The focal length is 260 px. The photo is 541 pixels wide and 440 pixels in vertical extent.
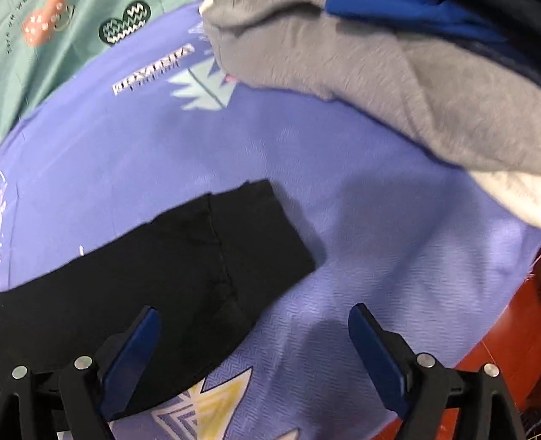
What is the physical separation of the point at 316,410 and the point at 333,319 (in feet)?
0.164

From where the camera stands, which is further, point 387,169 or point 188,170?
point 188,170

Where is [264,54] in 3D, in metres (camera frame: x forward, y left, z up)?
(0.267, 0.005, 0.200)

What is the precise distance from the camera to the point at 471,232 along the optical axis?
12.2 cm

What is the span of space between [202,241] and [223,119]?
0.159 m

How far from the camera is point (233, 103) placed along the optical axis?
291 millimetres

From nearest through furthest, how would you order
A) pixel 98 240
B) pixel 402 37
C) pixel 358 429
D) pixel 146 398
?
pixel 358 429
pixel 146 398
pixel 402 37
pixel 98 240

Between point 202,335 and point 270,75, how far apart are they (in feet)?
0.904

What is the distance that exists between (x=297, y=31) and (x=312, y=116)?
0.106 meters

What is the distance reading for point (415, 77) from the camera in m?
0.142

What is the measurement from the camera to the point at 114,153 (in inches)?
11.42

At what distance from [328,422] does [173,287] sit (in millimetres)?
130

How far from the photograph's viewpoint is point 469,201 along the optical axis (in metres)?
0.135

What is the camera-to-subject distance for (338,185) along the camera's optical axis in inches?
7.39

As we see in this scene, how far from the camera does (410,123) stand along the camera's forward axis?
0.510 ft

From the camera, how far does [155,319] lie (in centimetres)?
10.1

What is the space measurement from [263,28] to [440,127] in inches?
9.55

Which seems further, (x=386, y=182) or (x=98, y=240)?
(x=98, y=240)

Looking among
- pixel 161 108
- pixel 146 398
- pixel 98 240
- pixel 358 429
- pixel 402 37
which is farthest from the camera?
pixel 161 108

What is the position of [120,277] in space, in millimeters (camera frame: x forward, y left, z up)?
(186, 124, -46)

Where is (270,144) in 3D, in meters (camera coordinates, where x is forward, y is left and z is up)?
(0.235, -0.001, 0.070)

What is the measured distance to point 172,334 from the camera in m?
0.143

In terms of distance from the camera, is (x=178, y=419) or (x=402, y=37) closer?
(x=178, y=419)
